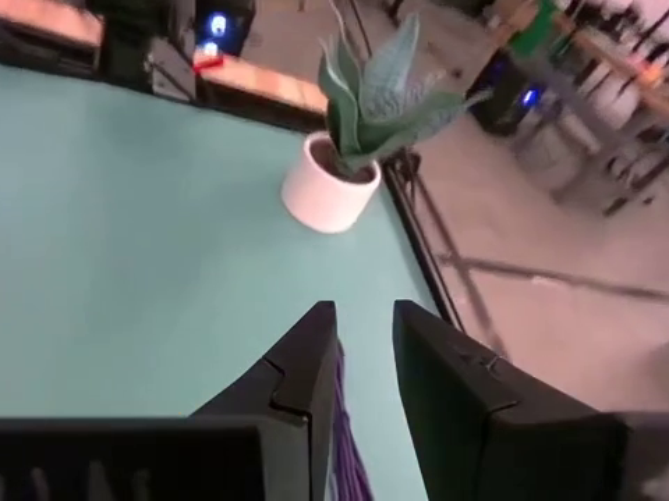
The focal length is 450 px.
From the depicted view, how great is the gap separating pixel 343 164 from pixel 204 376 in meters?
0.256

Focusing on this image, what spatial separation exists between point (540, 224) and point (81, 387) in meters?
2.720

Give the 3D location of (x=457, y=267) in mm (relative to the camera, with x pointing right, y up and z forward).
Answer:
(549, -77, 2024)

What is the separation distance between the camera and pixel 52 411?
0.292 metres

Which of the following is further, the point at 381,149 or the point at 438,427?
the point at 381,149

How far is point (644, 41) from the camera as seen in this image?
10.297 ft

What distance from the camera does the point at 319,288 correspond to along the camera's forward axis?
464 mm

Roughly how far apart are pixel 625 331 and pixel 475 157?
4.244 ft

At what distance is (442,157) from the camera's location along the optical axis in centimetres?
267.7

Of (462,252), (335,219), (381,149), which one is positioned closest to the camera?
(381,149)

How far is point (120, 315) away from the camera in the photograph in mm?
354

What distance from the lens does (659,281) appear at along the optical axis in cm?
280.0

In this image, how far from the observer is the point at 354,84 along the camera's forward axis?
40.5cm

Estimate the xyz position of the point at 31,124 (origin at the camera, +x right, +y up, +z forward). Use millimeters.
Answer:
(-295, 123, 435)

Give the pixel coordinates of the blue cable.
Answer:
(347,432)

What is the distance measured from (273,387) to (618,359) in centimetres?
243.9

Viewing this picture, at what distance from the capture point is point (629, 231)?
310.7 cm

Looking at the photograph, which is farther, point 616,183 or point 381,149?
point 616,183
